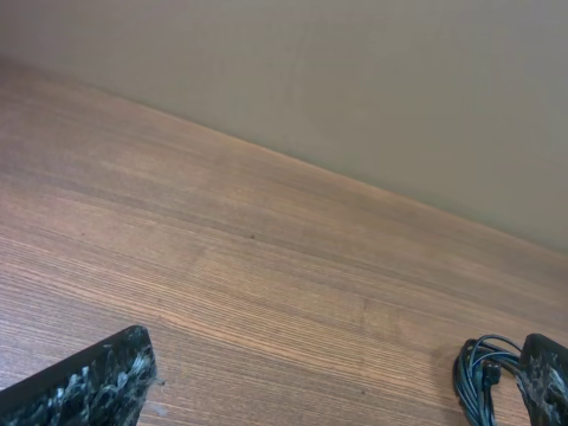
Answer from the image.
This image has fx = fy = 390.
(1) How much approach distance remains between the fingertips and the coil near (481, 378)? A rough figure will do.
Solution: ~6 in
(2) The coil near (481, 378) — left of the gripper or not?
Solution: no
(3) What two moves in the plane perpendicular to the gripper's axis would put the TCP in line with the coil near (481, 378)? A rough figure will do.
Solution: 5 in to the right; 8 in down
